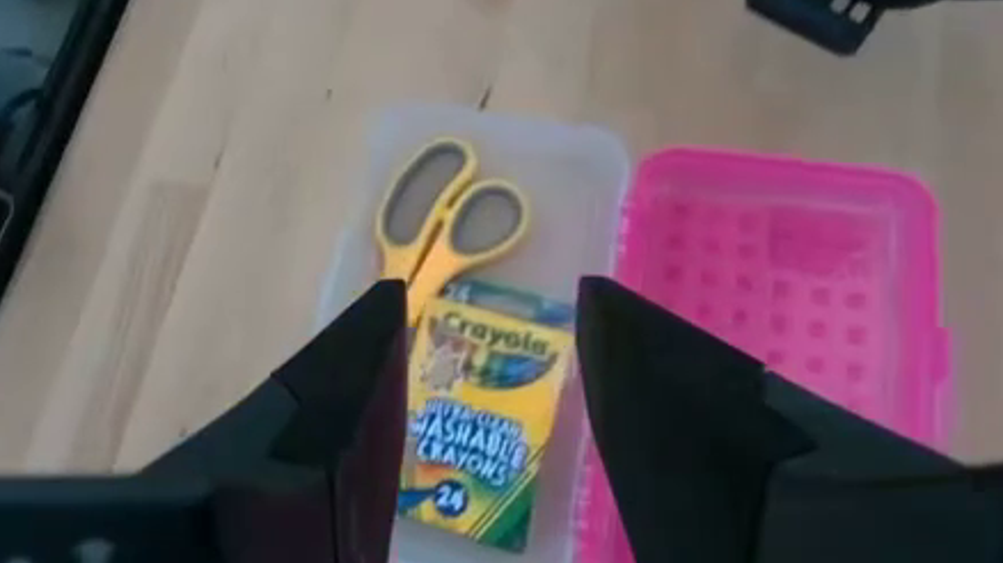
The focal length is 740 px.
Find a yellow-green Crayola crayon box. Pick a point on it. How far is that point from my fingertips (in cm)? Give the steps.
Where the fingertips would meet: pixel (507, 314), depth ≈ 10.9 cm
Yellow-green Crayola crayon box: pixel (493, 353), depth ≈ 34.0 cm
Ahead = object depth − fingertip depth = 34.0 − 10.9 = 23.1 cm
Right of the fingertips ≈ 1.6 cm
Down from the fingertips ≈ 5.7 cm
Total distance = √(ahead² + right² + down²) = √(23.1² + 1.6² + 5.7²) = 23.8 cm
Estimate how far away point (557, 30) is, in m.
0.432
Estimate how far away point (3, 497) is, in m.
0.034
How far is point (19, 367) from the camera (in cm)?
39.3
